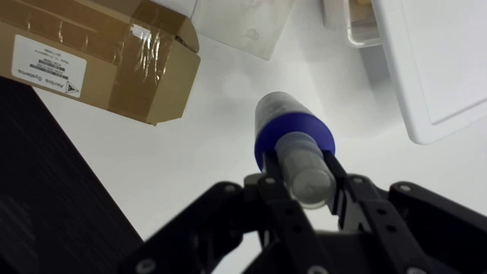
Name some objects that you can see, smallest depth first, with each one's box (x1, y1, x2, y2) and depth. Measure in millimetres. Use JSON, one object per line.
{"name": "clear plastic container", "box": [255, 92, 336, 209], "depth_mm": 166}
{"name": "clear plastic container", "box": [323, 0, 382, 48], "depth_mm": 317}
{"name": "white plastic lid", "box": [372, 0, 487, 144], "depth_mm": 320}
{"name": "cardboard box", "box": [0, 0, 200, 125], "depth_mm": 338}

